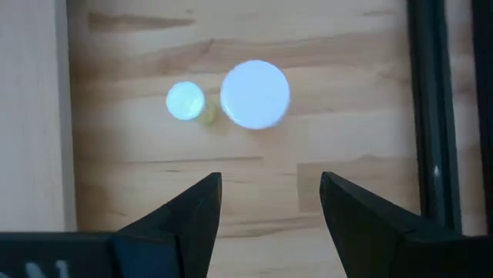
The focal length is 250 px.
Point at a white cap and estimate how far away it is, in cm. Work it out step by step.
Location: (256, 86)
Endpoints: (220, 94), (289, 94)
Apparent size = 289 - 220 = 69 px
True size ≈ 4.5 cm
Depth = focal length * true size / apparent size = 250 * 4.5 / 69 = 16.3 cm
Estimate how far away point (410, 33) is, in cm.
21.8
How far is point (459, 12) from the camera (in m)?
0.215
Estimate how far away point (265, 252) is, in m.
0.225
